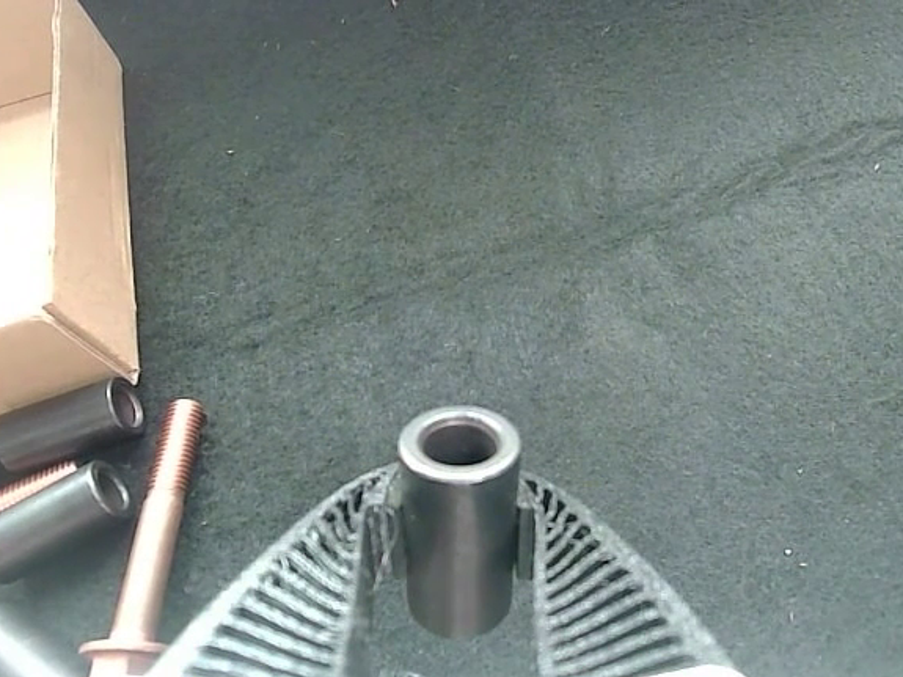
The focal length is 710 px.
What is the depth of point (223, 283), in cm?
23.3
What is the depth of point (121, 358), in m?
0.207
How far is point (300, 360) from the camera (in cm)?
21.5
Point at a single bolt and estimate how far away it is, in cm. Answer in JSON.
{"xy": [154, 519], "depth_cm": 18.6}
